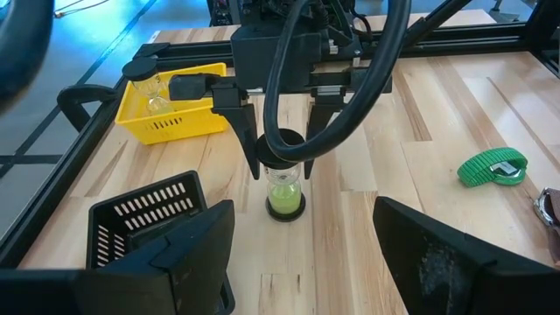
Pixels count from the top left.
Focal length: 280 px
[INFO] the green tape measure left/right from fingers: Right by 0.246 metres
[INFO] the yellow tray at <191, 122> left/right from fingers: Left by 0.139 metres
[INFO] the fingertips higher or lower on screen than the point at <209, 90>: Lower
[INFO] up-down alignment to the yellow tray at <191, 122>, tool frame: Down by 0.030 metres
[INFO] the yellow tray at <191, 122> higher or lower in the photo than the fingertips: Higher
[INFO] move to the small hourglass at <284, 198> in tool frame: Left by 0.008 metres; down by 0.081 metres; forward by 0.166 metres
